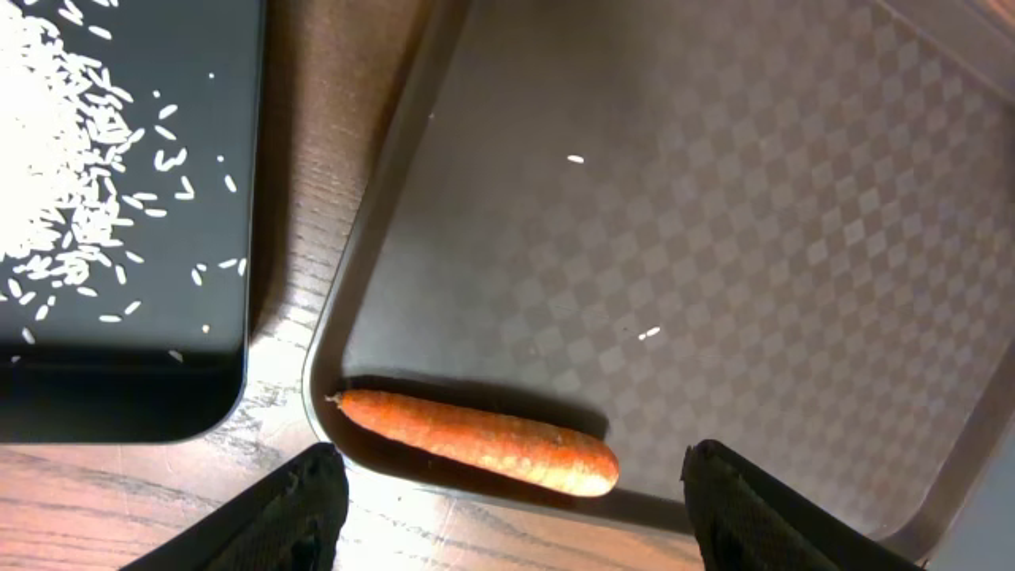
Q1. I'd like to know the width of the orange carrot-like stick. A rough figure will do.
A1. About 1 inch across.

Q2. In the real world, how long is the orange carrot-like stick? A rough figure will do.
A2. 5 inches or so.

